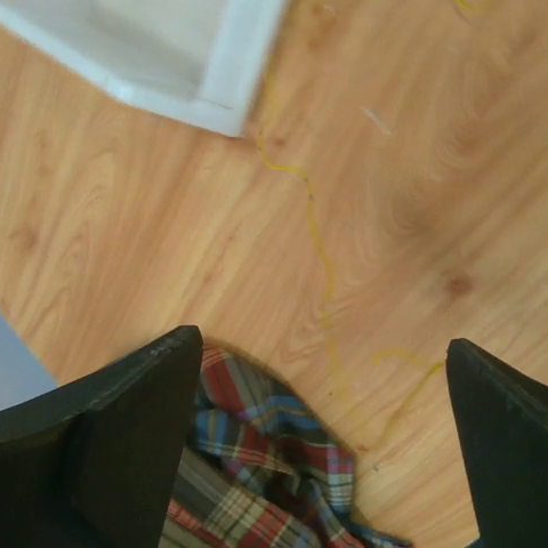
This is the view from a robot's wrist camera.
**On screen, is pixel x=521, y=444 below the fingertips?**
Yes.

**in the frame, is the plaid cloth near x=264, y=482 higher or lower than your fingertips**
The plaid cloth near x=264, y=482 is lower in the frame.

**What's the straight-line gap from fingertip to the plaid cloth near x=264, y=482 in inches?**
8.5 in from the fingertips.

